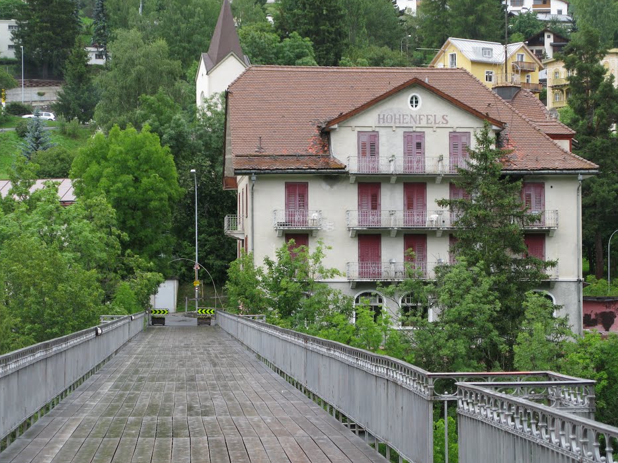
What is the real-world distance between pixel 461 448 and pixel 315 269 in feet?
103

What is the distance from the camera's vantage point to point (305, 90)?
179ft

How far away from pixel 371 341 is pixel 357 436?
1913 centimetres

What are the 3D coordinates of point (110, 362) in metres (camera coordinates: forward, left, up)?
(28.28, 5.28, -3.49)

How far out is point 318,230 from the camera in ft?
163

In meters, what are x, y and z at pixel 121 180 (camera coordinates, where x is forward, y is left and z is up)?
(71.22, 12.57, 3.41)

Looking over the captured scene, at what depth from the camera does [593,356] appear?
42398 mm

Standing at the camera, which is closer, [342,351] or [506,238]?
[342,351]

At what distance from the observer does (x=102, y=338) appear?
26.5 metres

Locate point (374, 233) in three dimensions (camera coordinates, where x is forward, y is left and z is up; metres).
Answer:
(50.35, -3.10, -0.09)

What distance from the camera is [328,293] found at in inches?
1402

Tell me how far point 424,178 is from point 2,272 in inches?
898

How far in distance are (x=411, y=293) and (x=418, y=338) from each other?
8297 mm

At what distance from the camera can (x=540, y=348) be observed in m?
37.0

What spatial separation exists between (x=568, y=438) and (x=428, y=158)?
43.8m

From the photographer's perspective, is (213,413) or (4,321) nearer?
(213,413)

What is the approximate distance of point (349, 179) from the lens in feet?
164

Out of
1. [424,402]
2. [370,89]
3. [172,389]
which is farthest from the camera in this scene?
[370,89]

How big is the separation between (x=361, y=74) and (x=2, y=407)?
4495 cm

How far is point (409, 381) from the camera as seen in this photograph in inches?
423

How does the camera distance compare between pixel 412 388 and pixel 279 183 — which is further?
pixel 279 183

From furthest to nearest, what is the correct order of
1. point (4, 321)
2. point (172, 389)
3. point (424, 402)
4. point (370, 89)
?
point (370, 89) → point (4, 321) → point (172, 389) → point (424, 402)

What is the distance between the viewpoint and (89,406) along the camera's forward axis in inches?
669
